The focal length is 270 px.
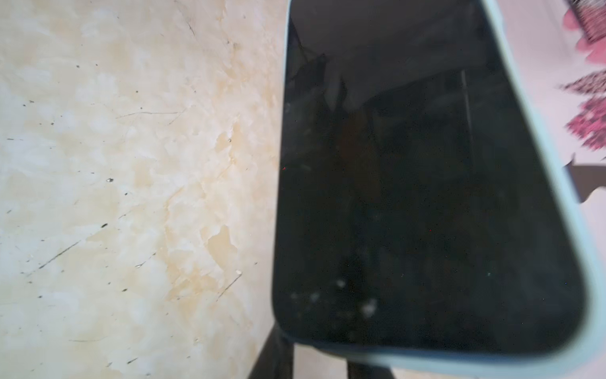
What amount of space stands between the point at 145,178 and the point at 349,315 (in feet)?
0.84

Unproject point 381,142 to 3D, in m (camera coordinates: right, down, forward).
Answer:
(0.022, -0.012, 0.073)

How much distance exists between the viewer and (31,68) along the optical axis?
234 mm

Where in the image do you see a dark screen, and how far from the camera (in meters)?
[402,168], 0.067 meters

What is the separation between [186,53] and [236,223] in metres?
0.20

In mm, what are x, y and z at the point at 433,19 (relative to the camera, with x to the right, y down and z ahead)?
(38, -46, 72)

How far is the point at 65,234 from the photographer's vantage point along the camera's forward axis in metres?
0.22

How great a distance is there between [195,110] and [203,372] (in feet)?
0.81

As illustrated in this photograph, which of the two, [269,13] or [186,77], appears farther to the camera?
[269,13]

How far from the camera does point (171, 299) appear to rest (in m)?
0.25

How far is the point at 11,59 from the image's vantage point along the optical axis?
228 mm

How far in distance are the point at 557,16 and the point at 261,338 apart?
0.72 meters

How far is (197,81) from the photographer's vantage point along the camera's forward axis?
323 mm

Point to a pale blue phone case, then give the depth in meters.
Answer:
[591,272], 0.041 meters

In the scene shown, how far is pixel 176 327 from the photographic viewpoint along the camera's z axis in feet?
0.82

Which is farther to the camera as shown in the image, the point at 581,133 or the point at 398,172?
the point at 581,133

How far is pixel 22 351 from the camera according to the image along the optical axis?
7.76 inches

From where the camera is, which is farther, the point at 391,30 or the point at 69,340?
the point at 69,340

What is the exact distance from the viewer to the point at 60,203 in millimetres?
225
